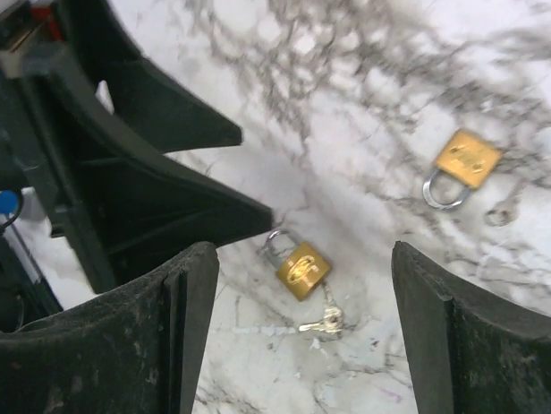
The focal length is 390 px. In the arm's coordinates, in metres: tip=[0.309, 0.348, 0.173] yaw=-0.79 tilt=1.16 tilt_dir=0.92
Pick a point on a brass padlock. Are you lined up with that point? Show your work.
Brass padlock: at (469, 158)
Spot straight below the gripper: (378, 278)
Gap right in the picture ≈ 0.072 m
Gap up in the picture ≈ 0.081 m
Picture right, in the arm's axes = (cos(yaw), sin(yaw)) = (cos(-0.79), sin(-0.79)) = (0.704, -0.710)
Picture up, in the arm's axes = (-sin(yaw), cos(yaw)) = (0.710, 0.704)
Move = gap right × picture right + gap up × picture up = 0.072 × (0.704, -0.710) + 0.081 × (0.710, 0.704) = (0.108, 0.006) m
Goal = tip + move = (0.309, 0.348) + (0.108, 0.006) = (0.417, 0.354) m
Distance to move = √(0.108² + 0.006²) = 0.108 m
Lined up (within 0.02 m)? 0.108 ≥ 0.02, so no
